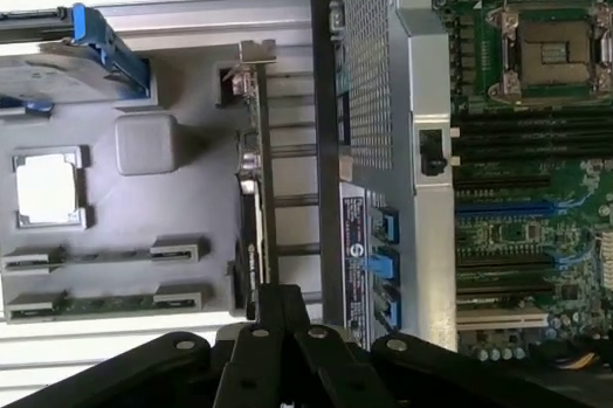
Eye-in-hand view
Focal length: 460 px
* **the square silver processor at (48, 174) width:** 4.7cm
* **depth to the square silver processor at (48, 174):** 34.5cm
